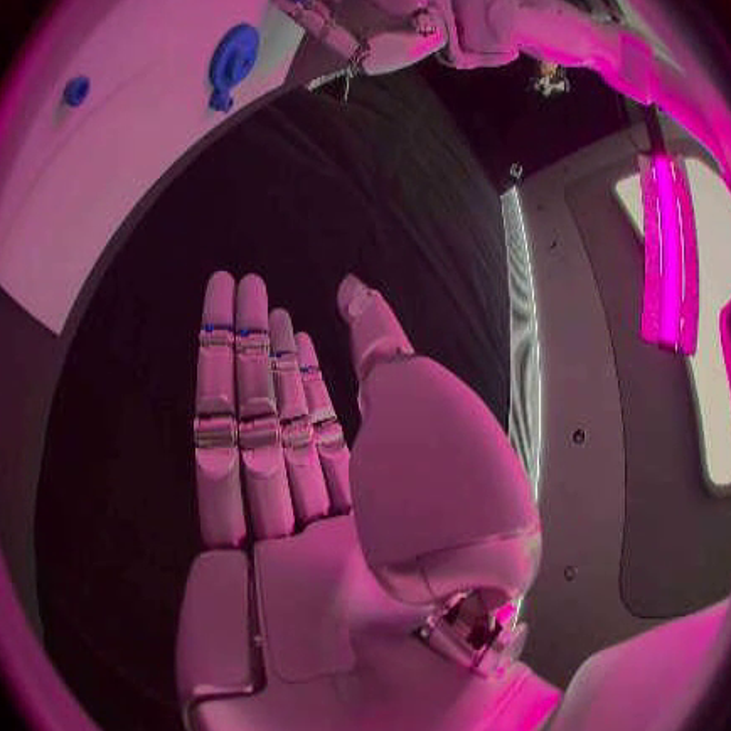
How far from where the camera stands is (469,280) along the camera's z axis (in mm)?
1218

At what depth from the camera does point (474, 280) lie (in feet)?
4.12

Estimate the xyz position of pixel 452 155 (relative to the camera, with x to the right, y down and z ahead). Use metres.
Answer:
(0.622, -1.238, 1.320)

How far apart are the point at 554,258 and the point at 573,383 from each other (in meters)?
0.88

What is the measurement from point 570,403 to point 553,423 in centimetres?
17.4

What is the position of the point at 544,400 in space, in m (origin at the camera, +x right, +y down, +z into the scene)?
(1.361, 0.195, 1.379)

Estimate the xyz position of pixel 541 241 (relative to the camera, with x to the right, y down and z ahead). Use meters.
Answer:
(1.587, -0.926, 1.571)

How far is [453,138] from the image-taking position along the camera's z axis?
4.595 ft

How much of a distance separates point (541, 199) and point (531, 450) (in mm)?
1896

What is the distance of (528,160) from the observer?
165.3cm

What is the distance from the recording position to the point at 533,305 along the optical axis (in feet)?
5.22

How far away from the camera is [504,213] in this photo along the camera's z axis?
6.442ft

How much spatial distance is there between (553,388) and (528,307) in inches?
23.92

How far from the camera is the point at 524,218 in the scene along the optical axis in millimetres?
1749

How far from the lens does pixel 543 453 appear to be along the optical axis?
51.13 inches

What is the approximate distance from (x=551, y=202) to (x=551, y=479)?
1959 mm

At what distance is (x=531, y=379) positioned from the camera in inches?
58.35
